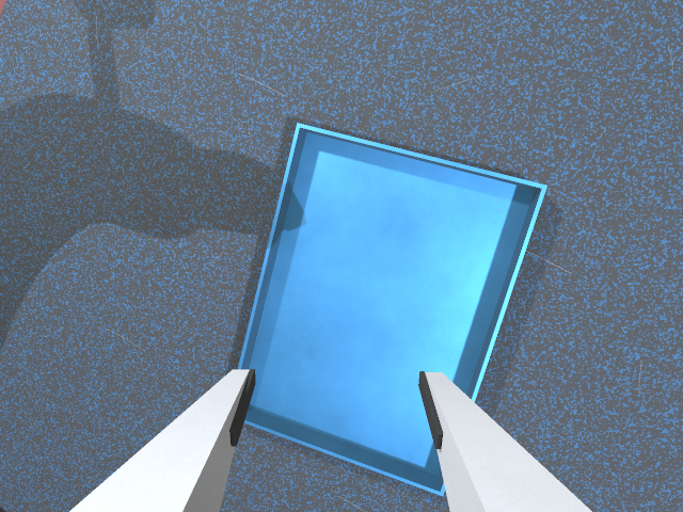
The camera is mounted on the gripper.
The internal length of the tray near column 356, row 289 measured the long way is 20.8 centimeters.
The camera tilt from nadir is 12°.
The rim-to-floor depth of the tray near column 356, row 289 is 1.8 centimeters.
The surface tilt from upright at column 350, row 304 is 90°.
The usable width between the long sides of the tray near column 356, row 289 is 15.5 centimeters.
